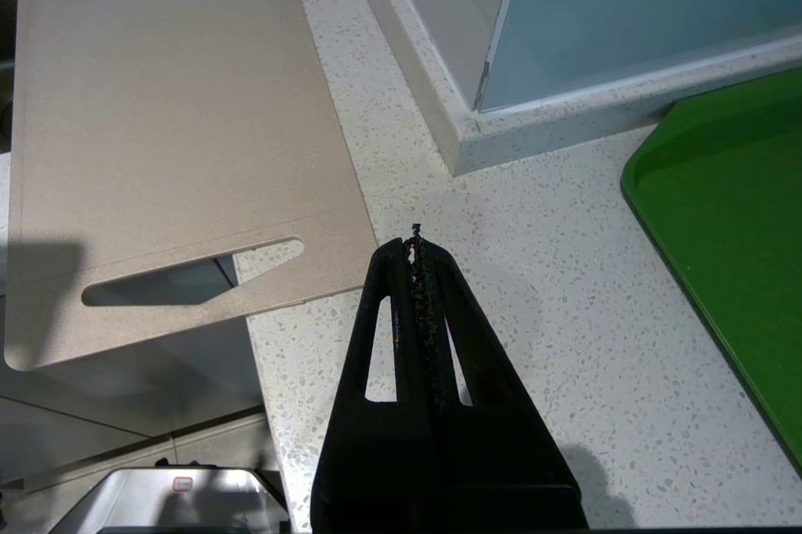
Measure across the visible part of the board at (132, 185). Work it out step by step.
Real size ≈ 25.1 cm
Endpoints: (10, 185), (359, 185)
Size in pixels = 359 - 10 = 349 px
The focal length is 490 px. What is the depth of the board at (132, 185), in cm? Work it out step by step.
Depth = focal length × real size / size in pixels = 490 × 25.1 / 349 = 35.2 cm
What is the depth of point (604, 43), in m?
0.308
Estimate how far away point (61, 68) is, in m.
0.397
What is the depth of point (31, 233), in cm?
33.3
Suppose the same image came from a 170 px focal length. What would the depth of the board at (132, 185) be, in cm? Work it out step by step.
Depth = focal length × real size / size in pixels = 170 × 25.1 / 349 = 12.2 cm
